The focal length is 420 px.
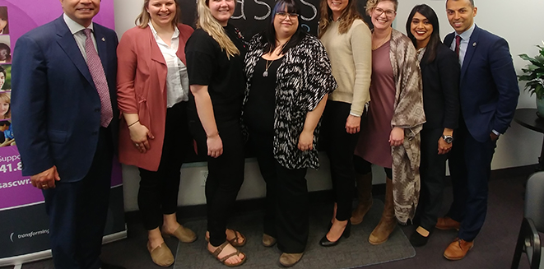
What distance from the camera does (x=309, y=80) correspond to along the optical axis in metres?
2.15

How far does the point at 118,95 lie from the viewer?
2.26 m

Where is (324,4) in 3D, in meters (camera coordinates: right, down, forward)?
(0.31, -0.75, 2.37)

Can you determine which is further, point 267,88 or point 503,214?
point 503,214

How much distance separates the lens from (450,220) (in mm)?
2789

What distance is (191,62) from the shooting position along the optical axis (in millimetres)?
2076

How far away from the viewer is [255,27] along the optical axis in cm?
276

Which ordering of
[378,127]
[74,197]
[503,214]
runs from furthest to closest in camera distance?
1. [503,214]
2. [378,127]
3. [74,197]

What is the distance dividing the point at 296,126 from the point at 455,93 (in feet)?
3.05

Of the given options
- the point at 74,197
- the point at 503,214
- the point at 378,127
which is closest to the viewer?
the point at 74,197

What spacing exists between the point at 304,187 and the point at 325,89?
603 millimetres

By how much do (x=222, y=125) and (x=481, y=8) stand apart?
7.66ft

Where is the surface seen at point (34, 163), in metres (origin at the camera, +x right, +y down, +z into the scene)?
(-1.03, 0.12, 1.91)

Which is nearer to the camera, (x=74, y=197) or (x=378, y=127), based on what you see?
(x=74, y=197)

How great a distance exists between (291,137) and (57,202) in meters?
1.16

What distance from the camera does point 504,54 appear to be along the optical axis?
7.01 ft

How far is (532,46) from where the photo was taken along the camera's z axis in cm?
332

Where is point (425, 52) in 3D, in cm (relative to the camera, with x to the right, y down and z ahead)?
(88, -47, 232)

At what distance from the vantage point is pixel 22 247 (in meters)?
2.56

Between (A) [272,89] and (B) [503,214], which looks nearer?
(A) [272,89]

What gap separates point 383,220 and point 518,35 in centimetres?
200

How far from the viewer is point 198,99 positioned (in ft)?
6.99

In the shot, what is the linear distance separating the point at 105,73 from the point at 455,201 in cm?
229
